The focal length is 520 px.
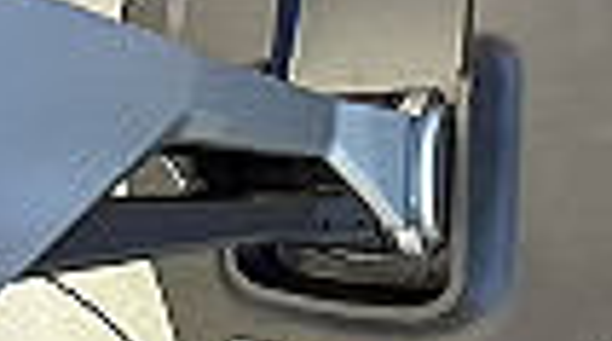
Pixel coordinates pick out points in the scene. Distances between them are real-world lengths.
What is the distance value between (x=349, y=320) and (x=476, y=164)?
162 millimetres

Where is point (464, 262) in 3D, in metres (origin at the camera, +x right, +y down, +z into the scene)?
(0.110, 0.064, 0.356)

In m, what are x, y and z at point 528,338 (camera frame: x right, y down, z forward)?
(0.155, 0.117, 0.354)

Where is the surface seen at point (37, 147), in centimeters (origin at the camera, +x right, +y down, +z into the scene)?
(-6.4, -0.5, 12.8)

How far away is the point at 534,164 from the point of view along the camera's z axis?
1.215 ft

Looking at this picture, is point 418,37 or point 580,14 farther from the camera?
point 418,37

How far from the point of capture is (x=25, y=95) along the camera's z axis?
4.89 inches

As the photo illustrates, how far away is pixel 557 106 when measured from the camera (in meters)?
0.371

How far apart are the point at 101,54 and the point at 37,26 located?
0.059 ft

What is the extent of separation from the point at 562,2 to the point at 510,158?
123 millimetres

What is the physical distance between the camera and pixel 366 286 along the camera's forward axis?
17.62 inches

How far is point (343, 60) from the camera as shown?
51.6 centimetres

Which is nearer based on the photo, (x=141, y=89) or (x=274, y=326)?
(x=141, y=89)

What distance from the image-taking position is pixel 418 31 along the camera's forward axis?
47.9 centimetres

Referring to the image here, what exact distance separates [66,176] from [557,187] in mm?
328

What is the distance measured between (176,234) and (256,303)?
0.998ft

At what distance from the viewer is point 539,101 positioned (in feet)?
1.237

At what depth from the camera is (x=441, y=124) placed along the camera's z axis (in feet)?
1.142

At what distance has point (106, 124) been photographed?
5.69 inches

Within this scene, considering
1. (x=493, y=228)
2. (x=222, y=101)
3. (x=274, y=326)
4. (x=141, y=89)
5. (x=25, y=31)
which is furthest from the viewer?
(x=274, y=326)

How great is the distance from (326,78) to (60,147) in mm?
405

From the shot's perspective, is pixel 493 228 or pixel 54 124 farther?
pixel 493 228

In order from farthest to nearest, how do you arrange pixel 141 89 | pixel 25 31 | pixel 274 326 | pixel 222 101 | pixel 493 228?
pixel 274 326, pixel 493 228, pixel 222 101, pixel 141 89, pixel 25 31
